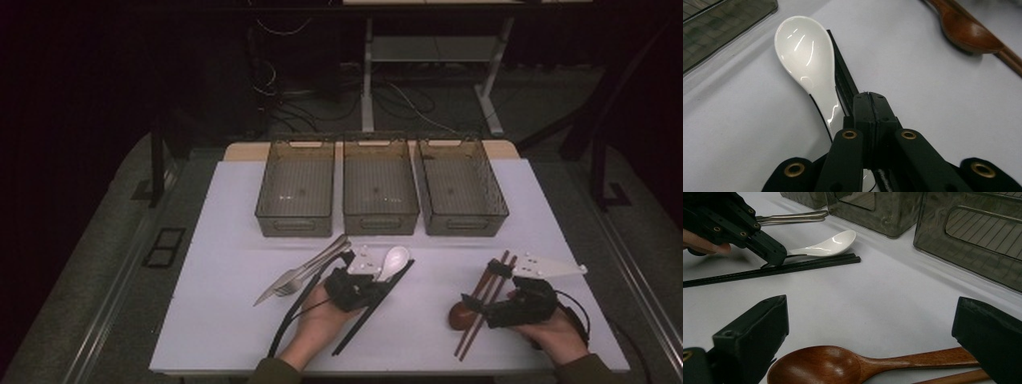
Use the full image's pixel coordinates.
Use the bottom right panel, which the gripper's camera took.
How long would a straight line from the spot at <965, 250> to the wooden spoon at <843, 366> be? 16.1 cm
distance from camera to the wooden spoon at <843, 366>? 12.6 cm
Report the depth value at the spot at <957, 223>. 24.6 cm
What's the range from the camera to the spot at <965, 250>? 17.4 cm
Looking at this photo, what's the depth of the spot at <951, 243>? 18.0 cm
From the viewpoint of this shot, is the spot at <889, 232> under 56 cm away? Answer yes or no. yes
